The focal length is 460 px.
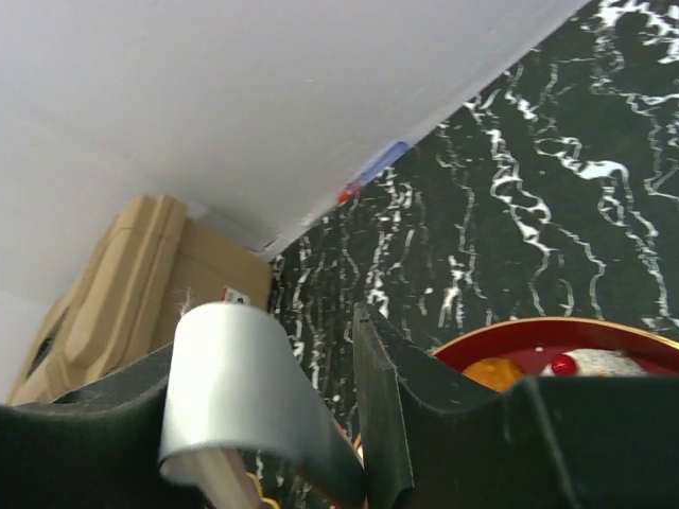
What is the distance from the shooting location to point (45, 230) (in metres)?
0.685

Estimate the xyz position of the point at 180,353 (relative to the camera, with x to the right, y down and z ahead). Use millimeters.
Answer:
(-32, 20, 92)

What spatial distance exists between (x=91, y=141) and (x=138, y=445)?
0.613m

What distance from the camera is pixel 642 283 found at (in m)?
0.276

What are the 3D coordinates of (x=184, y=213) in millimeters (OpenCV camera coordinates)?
(-191, -50, 556)

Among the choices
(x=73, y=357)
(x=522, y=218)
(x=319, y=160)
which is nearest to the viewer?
(x=522, y=218)

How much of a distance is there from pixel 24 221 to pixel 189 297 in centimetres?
35.1

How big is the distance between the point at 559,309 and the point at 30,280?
0.822 metres

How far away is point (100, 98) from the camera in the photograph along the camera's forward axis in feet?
1.727

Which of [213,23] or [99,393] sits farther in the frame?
[213,23]

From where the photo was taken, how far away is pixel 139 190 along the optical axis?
0.631 meters

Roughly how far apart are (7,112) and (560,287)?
62.8cm

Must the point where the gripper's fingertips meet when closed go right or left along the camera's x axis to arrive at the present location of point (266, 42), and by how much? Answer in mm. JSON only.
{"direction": "left", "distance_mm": 61}

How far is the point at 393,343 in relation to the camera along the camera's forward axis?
105 millimetres

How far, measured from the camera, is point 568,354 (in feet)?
0.814

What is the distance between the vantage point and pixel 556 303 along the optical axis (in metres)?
0.311

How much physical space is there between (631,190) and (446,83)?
241 millimetres

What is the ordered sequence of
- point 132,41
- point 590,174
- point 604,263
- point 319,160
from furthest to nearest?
1. point 319,160
2. point 132,41
3. point 590,174
4. point 604,263

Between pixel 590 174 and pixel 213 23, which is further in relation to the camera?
pixel 213 23

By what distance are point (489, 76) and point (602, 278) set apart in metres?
0.262

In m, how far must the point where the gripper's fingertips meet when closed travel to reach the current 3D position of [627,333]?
0.191

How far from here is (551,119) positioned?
0.386 metres

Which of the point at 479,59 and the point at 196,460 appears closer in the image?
the point at 196,460

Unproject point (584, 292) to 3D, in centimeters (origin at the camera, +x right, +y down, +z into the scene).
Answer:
(15.6, 2.4, 30.0)

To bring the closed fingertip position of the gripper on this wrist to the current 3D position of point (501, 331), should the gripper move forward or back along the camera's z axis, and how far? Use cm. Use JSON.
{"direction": "forward", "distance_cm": 15.7}

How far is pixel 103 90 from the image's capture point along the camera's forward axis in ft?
1.701

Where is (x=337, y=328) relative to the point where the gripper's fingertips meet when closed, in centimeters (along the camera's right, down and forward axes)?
(1.2, 5.9, 33.7)
